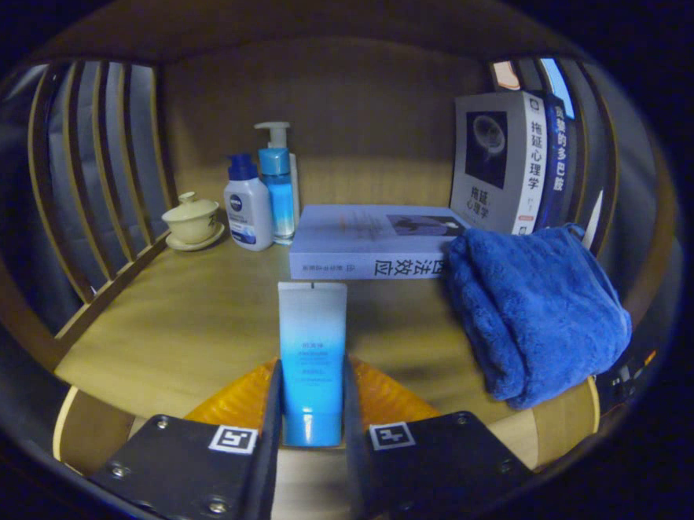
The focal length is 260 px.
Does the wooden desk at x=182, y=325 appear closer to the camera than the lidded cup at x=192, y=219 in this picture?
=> Yep
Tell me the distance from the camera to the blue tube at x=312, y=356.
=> That's 0.124 m.
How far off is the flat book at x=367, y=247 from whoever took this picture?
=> It's 0.264 m away.
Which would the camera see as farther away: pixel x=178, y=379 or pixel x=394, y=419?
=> My answer is pixel x=178, y=379.
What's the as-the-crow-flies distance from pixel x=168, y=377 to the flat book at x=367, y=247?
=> Around 0.229 m.
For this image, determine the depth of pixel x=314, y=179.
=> It's 0.369 m away.
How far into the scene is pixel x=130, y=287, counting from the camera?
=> Close to 0.232 m.
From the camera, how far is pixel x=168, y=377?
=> The camera is 0.139 m from pixel x=168, y=377.
